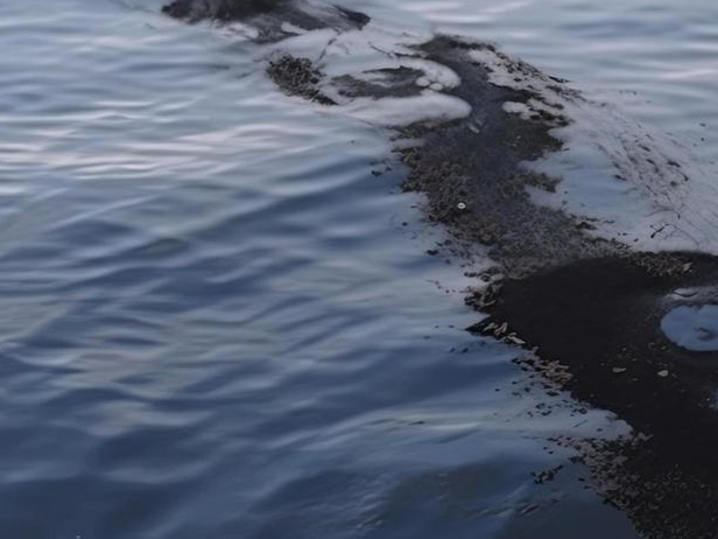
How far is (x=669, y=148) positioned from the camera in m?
6.37

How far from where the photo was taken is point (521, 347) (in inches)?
197

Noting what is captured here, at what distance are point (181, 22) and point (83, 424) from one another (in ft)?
12.7

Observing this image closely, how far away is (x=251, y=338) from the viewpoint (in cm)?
522

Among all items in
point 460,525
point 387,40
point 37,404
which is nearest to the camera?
point 460,525

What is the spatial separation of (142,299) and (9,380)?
1.97 feet

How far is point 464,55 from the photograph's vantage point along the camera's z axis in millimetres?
7501

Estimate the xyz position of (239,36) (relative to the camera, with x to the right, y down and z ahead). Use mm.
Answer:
(-569, -1114, 8052)

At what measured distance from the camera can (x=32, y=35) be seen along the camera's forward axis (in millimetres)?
8379

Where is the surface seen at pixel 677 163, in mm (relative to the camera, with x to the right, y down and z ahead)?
(1202, -398, 6218)

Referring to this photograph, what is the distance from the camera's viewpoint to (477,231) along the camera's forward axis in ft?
18.8

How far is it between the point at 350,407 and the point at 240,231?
4.56 ft

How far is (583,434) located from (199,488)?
1035mm

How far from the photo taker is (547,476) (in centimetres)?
434

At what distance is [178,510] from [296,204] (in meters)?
2.02

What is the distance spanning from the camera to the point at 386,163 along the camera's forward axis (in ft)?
21.2

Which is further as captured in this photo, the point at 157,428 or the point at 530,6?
the point at 530,6

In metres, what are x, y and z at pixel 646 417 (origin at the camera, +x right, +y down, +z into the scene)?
(0.78, 0.40, 4.49)

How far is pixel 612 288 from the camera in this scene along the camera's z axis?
5.17 meters

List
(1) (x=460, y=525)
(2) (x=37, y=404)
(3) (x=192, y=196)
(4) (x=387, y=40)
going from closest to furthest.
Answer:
(1) (x=460, y=525)
(2) (x=37, y=404)
(3) (x=192, y=196)
(4) (x=387, y=40)

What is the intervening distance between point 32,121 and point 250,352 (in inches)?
100

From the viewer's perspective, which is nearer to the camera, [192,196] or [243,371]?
[243,371]

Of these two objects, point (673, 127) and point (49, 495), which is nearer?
point (49, 495)
